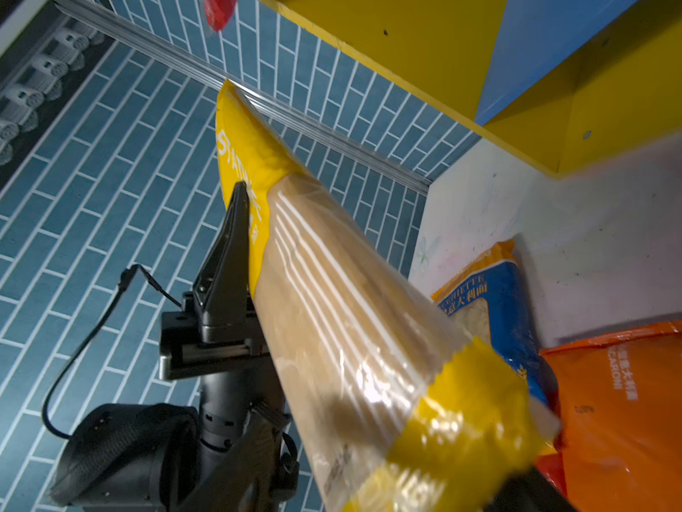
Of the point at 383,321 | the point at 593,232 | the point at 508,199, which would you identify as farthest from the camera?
the point at 508,199

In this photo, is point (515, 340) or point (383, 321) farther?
point (515, 340)

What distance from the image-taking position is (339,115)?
29.09 inches

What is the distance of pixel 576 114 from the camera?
13.73 inches

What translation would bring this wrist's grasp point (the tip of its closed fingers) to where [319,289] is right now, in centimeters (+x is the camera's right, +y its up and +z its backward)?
(-1.4, 4.4, -0.1)

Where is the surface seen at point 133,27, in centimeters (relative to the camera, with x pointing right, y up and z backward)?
(-46.1, 47.8, -71.3)

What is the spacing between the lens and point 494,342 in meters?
0.300

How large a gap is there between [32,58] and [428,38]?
822 mm

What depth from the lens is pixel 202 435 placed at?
0.180m

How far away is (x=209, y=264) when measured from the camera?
0.502 ft

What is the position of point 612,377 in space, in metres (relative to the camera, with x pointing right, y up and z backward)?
(0.200, -0.084, -0.191)

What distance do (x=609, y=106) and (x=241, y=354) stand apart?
0.444m

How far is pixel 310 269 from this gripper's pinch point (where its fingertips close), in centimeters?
5.3

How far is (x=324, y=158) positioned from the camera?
31.35 inches

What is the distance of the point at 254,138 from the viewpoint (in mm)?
155

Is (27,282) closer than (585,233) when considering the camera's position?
No

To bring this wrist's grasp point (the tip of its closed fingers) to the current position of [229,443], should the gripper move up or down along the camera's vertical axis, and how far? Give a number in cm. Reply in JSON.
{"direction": "down", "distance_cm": 5.2}

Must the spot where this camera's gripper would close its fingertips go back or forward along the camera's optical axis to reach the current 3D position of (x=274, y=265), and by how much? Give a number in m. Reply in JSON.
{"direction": "forward", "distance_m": 0.028}

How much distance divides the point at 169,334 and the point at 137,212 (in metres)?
0.613

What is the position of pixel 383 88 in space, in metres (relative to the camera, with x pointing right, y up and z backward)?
(0.094, 0.334, -0.624)

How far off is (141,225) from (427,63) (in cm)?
62.6

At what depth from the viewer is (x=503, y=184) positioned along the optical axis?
466 mm

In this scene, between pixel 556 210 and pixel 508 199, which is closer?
pixel 556 210

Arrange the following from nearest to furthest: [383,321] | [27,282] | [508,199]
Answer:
[383,321] < [508,199] < [27,282]

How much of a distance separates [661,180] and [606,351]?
0.538ft

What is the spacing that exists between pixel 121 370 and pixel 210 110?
1.867 feet

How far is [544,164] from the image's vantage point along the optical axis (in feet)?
1.137
